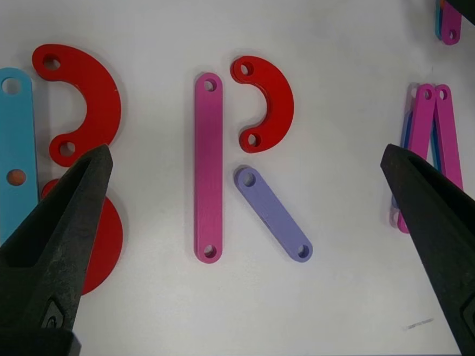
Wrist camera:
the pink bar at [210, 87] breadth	19 mm
